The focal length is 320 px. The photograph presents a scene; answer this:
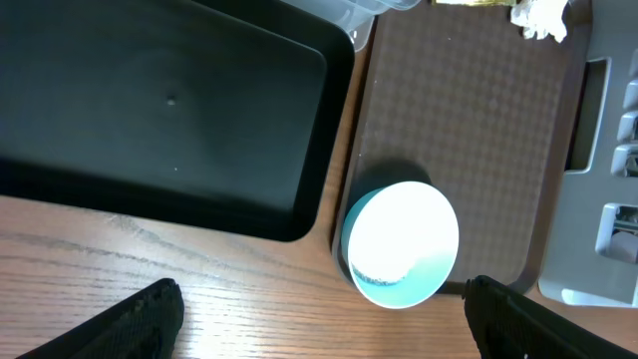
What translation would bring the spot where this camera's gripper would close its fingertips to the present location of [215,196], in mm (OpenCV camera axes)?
(-91, -19, 187)

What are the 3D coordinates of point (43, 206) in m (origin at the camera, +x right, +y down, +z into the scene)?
(-0.209, 0.020, 0.240)

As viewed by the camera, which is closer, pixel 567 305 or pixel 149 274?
pixel 149 274

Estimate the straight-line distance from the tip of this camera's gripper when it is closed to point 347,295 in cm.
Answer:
25.4

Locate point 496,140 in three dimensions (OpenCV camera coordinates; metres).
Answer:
(0.210, -0.048, 0.386)

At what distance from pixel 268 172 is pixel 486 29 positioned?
0.982 ft

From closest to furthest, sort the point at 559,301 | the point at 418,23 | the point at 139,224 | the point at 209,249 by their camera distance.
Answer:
the point at 139,224, the point at 209,249, the point at 418,23, the point at 559,301

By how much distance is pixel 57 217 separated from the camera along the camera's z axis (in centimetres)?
24.3

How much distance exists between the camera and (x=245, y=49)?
0.922ft

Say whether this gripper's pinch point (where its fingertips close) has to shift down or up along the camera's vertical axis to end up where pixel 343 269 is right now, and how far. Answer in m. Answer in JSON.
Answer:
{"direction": "down", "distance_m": 0.054}

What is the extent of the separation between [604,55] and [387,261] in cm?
38.7

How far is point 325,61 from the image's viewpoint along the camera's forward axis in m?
0.30

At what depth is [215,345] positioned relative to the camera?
0.955ft

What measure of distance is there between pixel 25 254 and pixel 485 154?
448 millimetres

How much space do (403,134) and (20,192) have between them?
0.33 metres

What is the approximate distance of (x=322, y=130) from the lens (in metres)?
0.30

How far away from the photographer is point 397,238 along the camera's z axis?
0.33 meters

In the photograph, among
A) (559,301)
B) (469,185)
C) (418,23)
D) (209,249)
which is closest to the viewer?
(209,249)

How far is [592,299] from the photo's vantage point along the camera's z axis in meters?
0.39

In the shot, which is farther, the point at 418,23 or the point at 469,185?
the point at 469,185

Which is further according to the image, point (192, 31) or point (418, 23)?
point (418, 23)

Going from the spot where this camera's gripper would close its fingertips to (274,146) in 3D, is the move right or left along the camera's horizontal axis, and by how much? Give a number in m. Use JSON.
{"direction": "left", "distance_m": 0.042}

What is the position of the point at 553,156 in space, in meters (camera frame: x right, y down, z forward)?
(0.302, -0.031, 0.418)

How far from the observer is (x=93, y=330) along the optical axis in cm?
6.4

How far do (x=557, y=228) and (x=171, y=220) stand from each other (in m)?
0.46

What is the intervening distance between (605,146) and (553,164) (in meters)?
0.06

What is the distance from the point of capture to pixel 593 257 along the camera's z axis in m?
0.38
